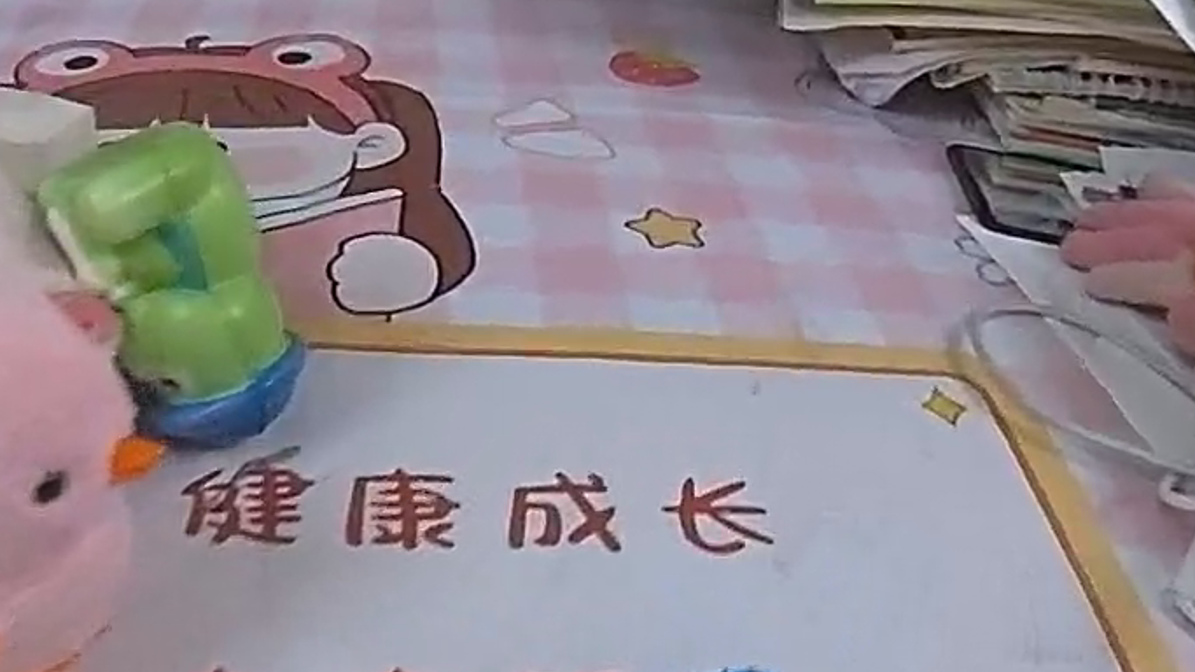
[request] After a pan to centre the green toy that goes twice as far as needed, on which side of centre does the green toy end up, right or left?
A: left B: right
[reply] B: right
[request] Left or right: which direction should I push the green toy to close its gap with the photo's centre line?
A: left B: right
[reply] B: right
